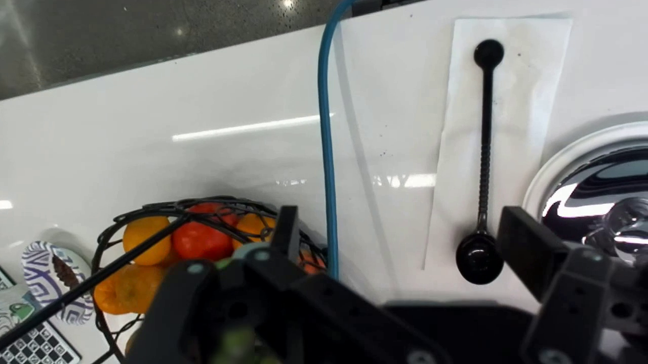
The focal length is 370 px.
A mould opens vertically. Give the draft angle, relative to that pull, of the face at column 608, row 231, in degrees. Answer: 76
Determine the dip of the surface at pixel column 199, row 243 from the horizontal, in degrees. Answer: 24
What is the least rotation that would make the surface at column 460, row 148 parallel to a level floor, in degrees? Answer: 0
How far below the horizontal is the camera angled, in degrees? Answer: 60
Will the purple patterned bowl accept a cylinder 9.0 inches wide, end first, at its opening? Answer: no
